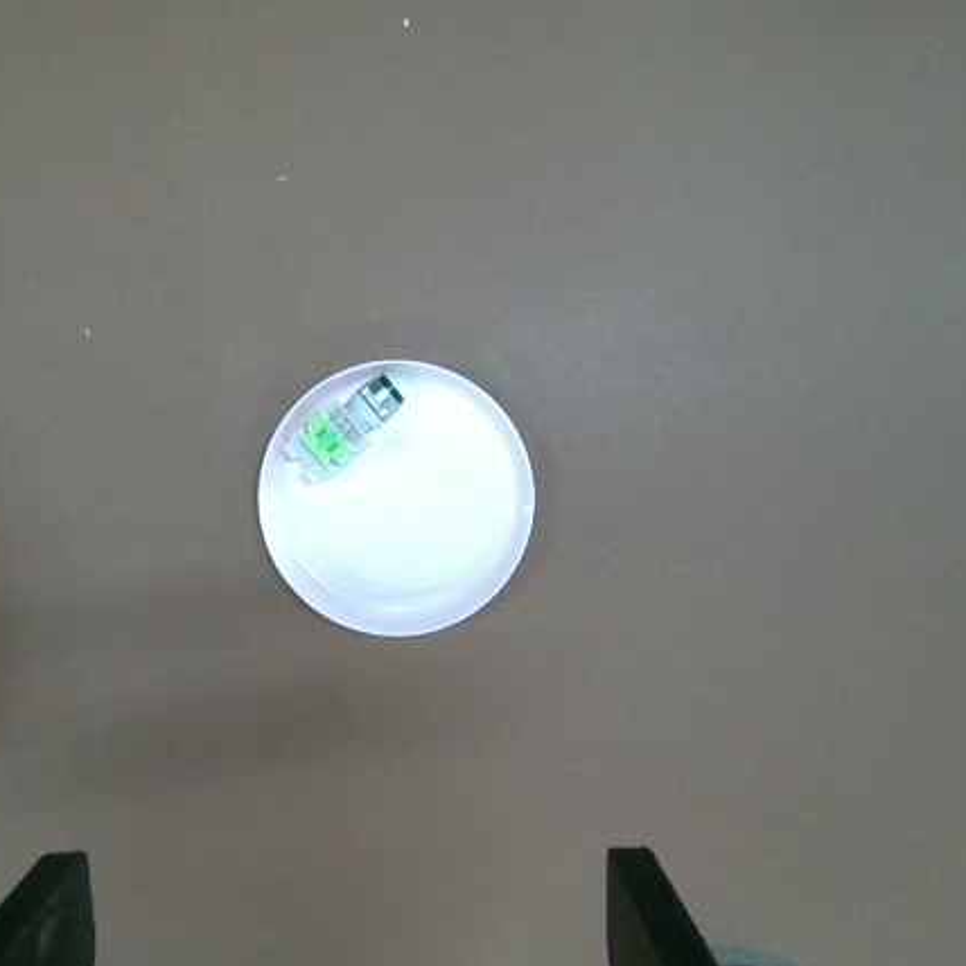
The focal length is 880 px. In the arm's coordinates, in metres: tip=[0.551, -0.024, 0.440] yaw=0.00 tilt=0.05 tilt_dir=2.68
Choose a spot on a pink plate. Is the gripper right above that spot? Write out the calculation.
Pink plate: at (436, 554)
Going straight down, the gripper lands at: (412, 571)
Gap right in the image ≈ 0.017 m
Gap up in the image ≈ 0.012 m
Image right, in the arm's axes = (cos(yaw), sin(yaw)) = (cos(0.00), sin(0.00)) = (1.000, 0.000)
Image up, in the arm's axes = (-sin(yaw), cos(yaw)) = (0.000, 1.000)
Move = gap right · image right + gap up · image up = 0.017 · (1.000, 0.000) + 0.012 · (0.000, 1.000) = (0.017, 0.012) m
Goal = tip + move = (0.551, -0.024) + (0.017, 0.012) = (0.568, -0.012) m
Distance to move = √(0.017² + 0.012²) = 0.021 m
Lined up (within 0.02 m)? 0.021 ≥ 0.02, so no
